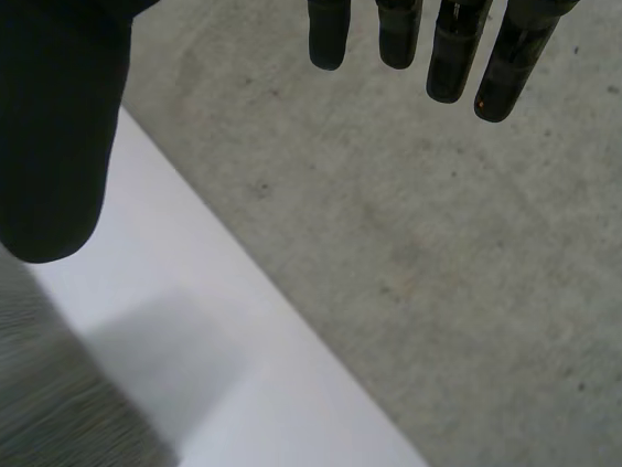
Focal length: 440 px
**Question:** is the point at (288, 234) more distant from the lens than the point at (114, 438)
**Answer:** yes

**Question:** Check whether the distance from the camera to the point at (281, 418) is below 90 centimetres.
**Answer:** yes

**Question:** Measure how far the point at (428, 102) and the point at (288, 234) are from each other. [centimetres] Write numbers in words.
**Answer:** twenty-four centimetres

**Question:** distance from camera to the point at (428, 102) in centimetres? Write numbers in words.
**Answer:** fifty-one centimetres

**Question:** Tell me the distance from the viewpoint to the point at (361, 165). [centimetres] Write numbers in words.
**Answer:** fifty-three centimetres

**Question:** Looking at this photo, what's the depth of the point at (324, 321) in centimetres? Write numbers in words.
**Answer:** fifty-seven centimetres

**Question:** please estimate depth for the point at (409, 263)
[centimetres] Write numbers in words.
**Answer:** fifty-four centimetres

